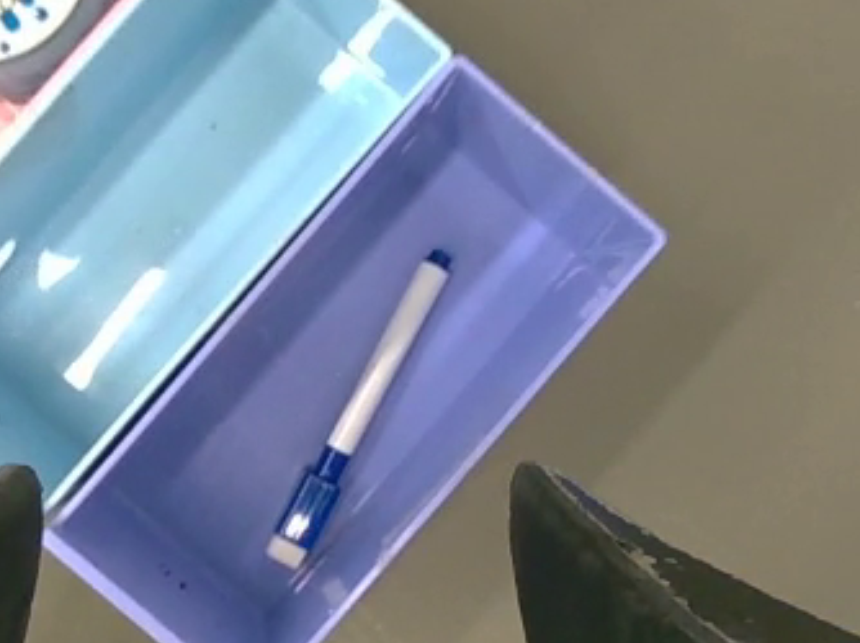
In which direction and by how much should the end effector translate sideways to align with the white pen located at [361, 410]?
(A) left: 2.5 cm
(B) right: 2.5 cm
B
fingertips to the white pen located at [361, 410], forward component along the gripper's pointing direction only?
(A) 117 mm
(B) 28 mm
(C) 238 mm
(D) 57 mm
A
